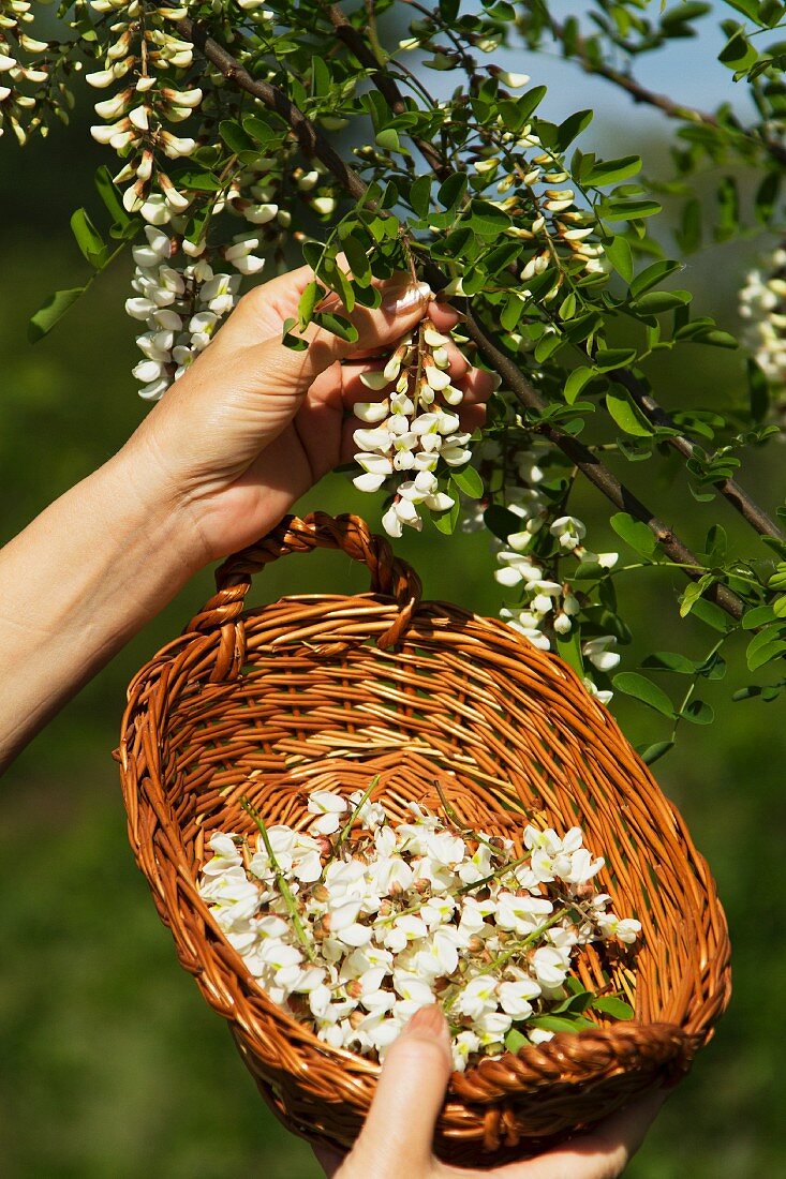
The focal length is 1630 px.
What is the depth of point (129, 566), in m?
0.617
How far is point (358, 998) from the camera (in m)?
0.553
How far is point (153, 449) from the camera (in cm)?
59.8
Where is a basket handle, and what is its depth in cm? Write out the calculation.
Pixel: (303, 542)
Edges: (188, 625), (405, 562)
Span in the image = √((405 − 188)² + (625 − 562)²) = 226 px
Real span ≈ 8.3 cm
Depth = focal length × real span / span in the image = 1630 × 8.3 / 226 = 59.9 cm
